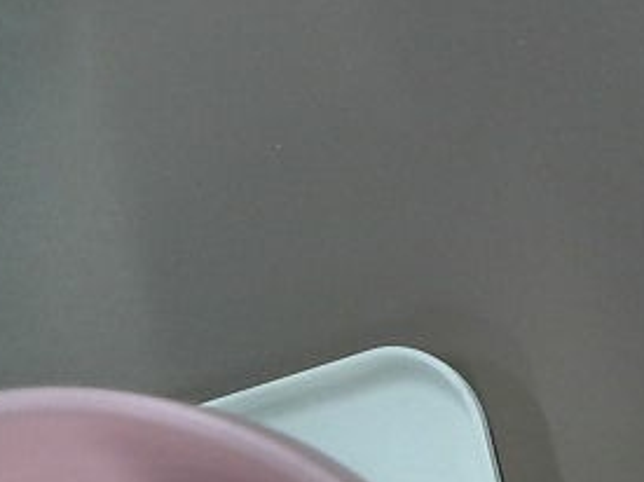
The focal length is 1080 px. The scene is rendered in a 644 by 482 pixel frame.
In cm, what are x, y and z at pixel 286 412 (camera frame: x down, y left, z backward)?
(6.3, 1.3, -40.1)

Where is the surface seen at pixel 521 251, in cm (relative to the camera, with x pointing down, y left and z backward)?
(0.3, -6.6, -35.7)

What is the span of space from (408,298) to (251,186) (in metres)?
0.08

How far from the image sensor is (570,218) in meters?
0.35

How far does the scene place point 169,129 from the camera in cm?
44.5

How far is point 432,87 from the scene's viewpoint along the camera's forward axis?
1.252 feet

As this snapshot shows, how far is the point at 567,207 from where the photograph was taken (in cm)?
35.0

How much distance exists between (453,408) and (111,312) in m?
0.16

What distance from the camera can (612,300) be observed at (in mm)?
338

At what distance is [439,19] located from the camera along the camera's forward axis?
1.255 feet

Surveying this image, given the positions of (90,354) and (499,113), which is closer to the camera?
(499,113)

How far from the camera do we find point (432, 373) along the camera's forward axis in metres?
0.36

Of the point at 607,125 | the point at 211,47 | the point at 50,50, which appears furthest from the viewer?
the point at 50,50

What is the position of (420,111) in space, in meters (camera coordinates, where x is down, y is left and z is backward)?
(-0.046, -0.035, -0.383)

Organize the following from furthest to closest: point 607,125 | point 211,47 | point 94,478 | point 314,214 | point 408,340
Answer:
point 211,47
point 314,214
point 408,340
point 607,125
point 94,478

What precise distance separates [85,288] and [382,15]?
0.17 m

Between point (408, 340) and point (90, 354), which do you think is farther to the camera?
point (90, 354)

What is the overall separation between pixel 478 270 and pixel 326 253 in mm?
62

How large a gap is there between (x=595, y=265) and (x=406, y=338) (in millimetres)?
74

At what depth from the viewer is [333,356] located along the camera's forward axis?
39.4 cm

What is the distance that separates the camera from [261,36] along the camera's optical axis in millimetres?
424

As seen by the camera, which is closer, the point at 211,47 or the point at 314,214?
the point at 314,214
